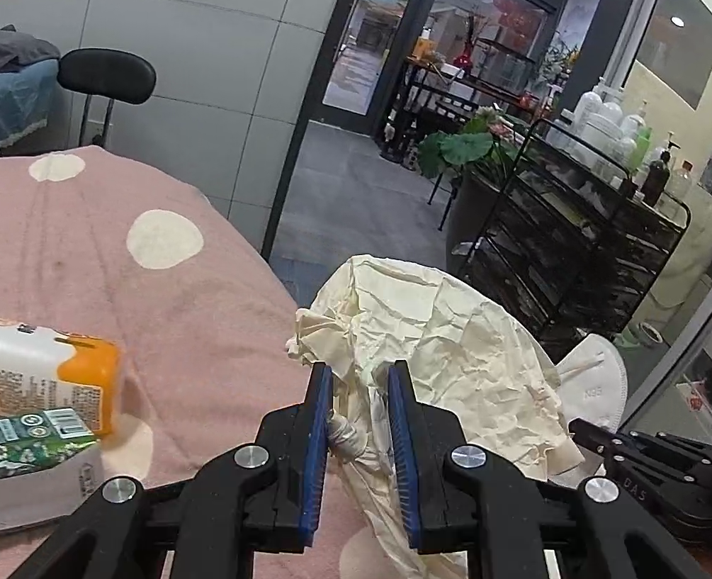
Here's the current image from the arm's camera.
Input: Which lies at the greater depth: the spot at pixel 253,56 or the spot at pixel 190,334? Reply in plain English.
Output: Of the spot at pixel 253,56 and the spot at pixel 190,334, the camera is farther from the spot at pixel 253,56.
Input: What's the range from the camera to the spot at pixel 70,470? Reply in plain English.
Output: The camera sees the spot at pixel 70,470 at a depth of 16.0 cm.
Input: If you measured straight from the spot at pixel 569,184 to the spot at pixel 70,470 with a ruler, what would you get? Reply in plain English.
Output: Between the spot at pixel 569,184 and the spot at pixel 70,470, the distance is 122.4 cm.
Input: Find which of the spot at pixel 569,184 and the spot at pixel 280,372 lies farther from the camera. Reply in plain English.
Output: When the spot at pixel 569,184 and the spot at pixel 280,372 are compared by camera distance, the farther is the spot at pixel 569,184.
